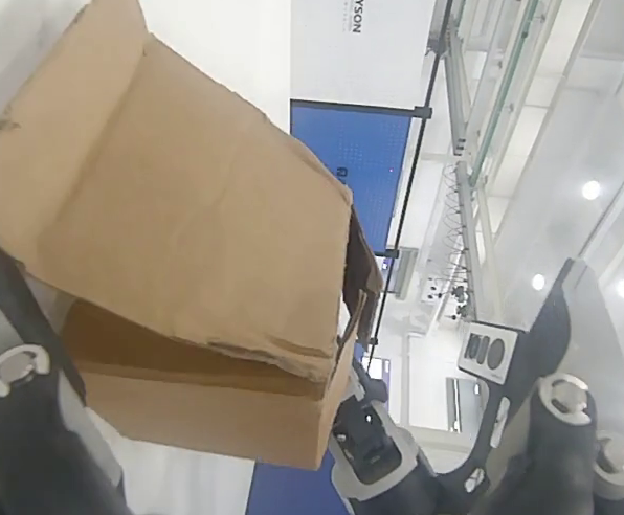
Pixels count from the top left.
### Which is nearer to us in this shot, the spot at pixel 484,234 or the spot at pixel 61,450?
The spot at pixel 61,450

### Which is nearer to us in this shot, the spot at pixel 439,176 or the spot at pixel 142,45?
The spot at pixel 142,45

### Which is nearer to us in this shot, the spot at pixel 303,107 or the spot at pixel 498,35?
The spot at pixel 303,107

### How far away does the spot at pixel 524,97 sit from the point where this was shot in m?
Roughly 5.76 m

